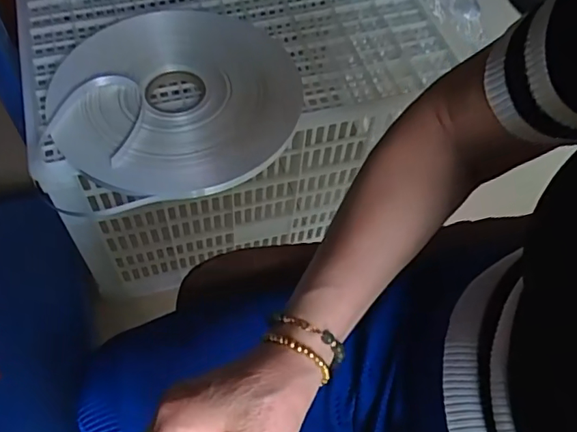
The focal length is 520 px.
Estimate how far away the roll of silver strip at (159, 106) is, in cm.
77.0
